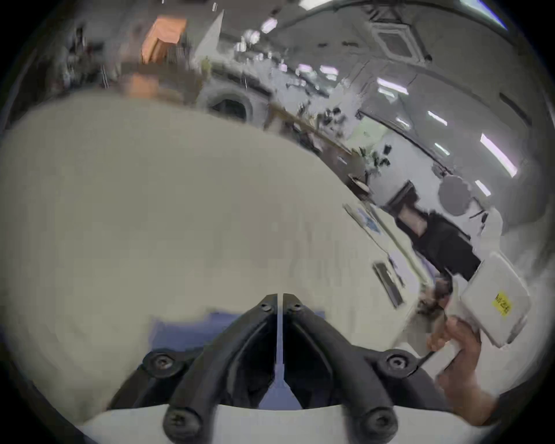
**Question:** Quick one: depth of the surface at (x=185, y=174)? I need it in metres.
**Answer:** 0.311 metres.

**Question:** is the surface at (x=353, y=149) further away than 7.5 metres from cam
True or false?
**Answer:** False.

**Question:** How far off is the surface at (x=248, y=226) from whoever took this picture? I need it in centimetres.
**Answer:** 31.5 centimetres.

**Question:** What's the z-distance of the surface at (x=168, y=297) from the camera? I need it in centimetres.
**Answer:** 15.9 centimetres.

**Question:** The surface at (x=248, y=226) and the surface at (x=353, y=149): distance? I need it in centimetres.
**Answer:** 544.9 centimetres.

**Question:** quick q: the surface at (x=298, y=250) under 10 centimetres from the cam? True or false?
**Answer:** False.

